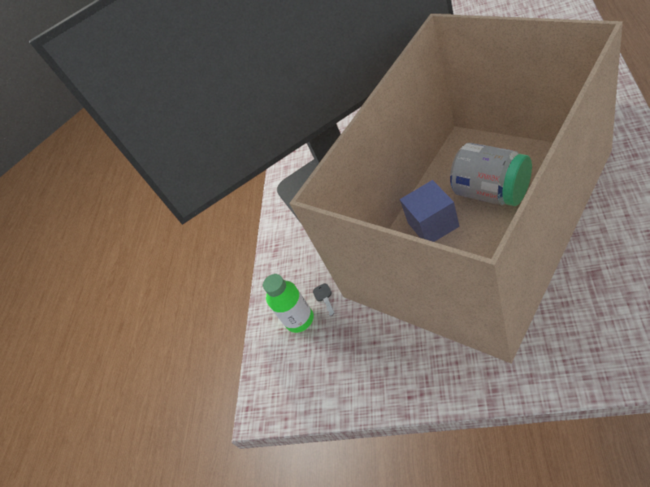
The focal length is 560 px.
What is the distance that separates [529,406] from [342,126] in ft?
2.073

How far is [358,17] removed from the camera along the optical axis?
0.804 meters

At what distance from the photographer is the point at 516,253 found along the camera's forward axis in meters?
0.579

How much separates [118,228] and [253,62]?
1.707 metres

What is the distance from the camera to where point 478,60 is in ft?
2.731

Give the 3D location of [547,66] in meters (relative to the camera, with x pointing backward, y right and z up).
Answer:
(-0.775, 0.310, 0.247)

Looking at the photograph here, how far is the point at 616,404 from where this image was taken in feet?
2.057

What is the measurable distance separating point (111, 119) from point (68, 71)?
0.080 m

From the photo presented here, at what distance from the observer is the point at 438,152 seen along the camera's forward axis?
95.0 centimetres

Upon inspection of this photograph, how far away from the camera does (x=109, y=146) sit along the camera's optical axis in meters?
2.698

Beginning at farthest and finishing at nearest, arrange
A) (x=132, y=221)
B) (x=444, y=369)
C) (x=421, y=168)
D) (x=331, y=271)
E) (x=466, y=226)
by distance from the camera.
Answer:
1. (x=132, y=221)
2. (x=421, y=168)
3. (x=466, y=226)
4. (x=331, y=271)
5. (x=444, y=369)

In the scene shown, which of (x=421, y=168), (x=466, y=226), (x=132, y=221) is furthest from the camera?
(x=132, y=221)

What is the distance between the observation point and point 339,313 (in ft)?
2.699

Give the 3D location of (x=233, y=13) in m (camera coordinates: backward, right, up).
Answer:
(-0.714, -0.117, 0.296)

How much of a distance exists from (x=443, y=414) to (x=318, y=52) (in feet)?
1.725

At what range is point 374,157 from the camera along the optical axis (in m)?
0.792

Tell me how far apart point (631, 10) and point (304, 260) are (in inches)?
73.65

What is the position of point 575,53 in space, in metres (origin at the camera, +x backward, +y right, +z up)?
(-0.737, 0.332, 0.251)

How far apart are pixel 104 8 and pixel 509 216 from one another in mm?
604

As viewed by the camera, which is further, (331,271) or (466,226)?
(466,226)

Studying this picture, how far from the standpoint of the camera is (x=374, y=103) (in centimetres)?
75.5

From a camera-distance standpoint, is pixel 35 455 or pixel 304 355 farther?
pixel 35 455
